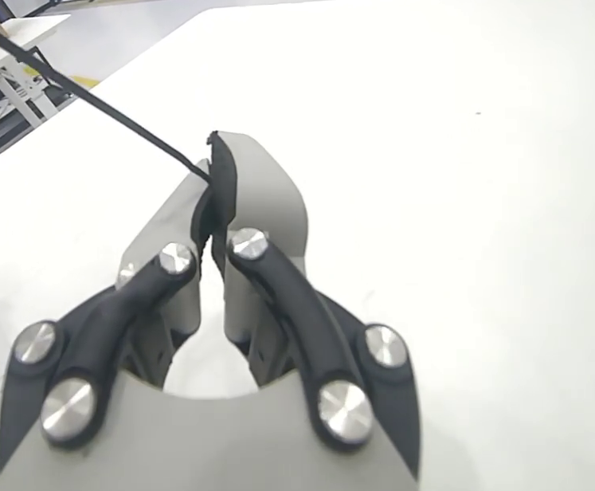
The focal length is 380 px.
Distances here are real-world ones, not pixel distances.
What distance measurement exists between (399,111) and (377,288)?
17.4 cm

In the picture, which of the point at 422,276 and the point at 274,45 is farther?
the point at 274,45

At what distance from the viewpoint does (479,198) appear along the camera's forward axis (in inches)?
10.60

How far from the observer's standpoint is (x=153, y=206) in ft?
1.07

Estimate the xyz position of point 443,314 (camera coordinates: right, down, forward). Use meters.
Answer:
(0.077, 0.032, 0.232)

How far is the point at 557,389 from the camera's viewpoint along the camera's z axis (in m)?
0.21

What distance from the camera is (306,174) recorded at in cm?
31.3

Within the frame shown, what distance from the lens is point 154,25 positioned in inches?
92.38

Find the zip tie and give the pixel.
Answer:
[102,104]

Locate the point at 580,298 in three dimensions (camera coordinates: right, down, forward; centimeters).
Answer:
(13.8, 2.0, 22.6)

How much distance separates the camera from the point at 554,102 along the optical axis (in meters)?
0.30

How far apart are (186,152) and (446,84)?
25.9cm

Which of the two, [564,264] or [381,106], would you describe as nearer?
[564,264]

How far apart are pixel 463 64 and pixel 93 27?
12.104ft

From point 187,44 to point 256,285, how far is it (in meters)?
0.59

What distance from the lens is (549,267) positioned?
23.6 cm

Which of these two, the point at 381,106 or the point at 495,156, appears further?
the point at 381,106

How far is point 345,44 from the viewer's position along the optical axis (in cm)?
41.5
